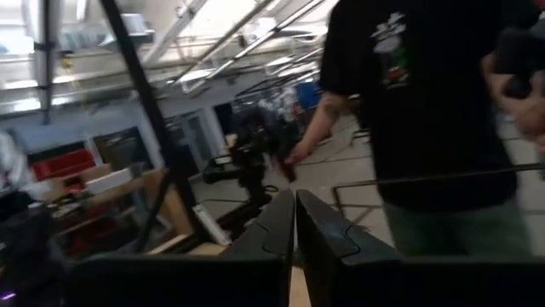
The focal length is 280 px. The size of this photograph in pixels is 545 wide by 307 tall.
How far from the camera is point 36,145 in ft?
12.949

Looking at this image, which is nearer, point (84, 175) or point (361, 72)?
point (361, 72)

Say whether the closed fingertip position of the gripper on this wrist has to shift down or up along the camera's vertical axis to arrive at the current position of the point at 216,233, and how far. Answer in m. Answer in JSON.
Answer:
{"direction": "down", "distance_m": 0.196}

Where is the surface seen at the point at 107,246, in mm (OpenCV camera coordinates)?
(-1483, 798, 2431)

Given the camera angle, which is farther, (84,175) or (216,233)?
(84,175)

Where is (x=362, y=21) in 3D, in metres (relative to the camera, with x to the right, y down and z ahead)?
(0.228, -0.348, 0.710)

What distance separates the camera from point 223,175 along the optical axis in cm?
105.8

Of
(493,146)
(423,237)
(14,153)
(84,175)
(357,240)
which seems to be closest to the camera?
(357,240)

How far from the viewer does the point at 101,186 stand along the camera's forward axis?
210.7 centimetres

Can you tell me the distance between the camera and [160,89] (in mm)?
4920

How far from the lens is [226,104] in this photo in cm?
508.2

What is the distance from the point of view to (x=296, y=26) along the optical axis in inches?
175.84

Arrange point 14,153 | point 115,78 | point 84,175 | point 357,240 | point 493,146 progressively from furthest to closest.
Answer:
point 115,78 > point 84,175 > point 14,153 > point 493,146 > point 357,240

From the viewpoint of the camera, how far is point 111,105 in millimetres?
4532

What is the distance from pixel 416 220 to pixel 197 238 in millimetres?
627

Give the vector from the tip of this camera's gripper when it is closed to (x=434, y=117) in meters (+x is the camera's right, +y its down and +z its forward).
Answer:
(0.376, -0.113, 0.550)

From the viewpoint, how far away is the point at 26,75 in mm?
3525

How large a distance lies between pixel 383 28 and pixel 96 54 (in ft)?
14.519

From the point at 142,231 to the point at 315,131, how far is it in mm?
556

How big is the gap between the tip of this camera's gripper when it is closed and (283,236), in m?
0.044

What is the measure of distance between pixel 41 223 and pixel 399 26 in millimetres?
834

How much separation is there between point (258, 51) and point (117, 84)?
2.440 metres

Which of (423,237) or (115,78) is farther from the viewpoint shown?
(115,78)

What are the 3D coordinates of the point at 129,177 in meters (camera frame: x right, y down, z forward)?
(-1.162, 0.173, 2.206)

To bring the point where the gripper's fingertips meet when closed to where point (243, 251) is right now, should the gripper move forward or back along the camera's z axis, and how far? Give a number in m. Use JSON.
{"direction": "back", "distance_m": 0.050}

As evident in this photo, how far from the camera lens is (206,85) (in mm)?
5023

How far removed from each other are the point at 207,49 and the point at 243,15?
1.064 meters
